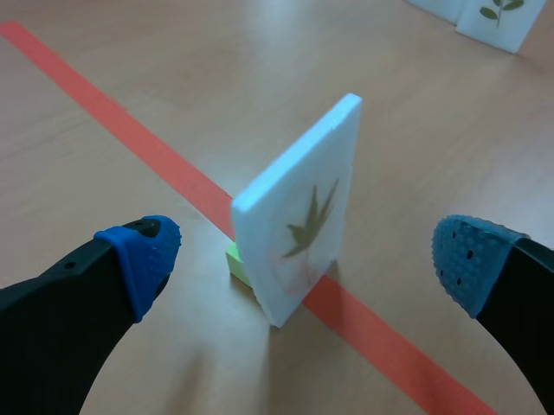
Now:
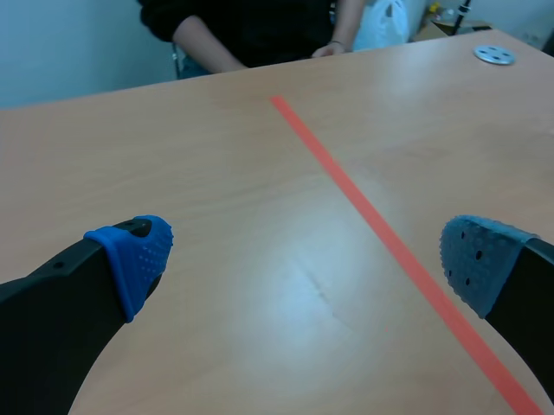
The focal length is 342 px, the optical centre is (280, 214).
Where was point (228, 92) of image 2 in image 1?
out of view
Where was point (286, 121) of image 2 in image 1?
[24, 52]
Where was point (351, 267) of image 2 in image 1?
hidden
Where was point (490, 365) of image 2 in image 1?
[391, 340]
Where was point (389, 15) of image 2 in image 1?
out of view
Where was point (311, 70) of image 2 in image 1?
out of view
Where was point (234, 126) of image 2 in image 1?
out of view
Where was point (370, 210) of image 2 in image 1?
[164, 146]
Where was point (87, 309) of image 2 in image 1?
on the gripper
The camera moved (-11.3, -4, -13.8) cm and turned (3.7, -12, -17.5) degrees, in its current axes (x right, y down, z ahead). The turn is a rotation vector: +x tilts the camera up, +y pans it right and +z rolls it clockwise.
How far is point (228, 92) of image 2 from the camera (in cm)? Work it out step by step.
Same point in image 1: out of view, so can't triangulate
Depth by eye ≈ 50.7 cm
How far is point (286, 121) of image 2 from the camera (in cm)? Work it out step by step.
Same point in image 1: (24, 52)
Lens distortion: small
Without the rotation = (24, 52) rotated by (-3.7, 12, 17.5) degrees = (174, 43)
Shift in x = 174 − 286 = -112 px
Pixels from centre = 174 − 280 = -106 px
Depth = (focal length × move right − pixels from centre × move ahead) / shift = (342 × (-11.3) − (-106) × (-13.8)) / (-112) = (-3864.6 − 1462.8) / (-112) = -5327.4 / (-112) = 47.6 cm
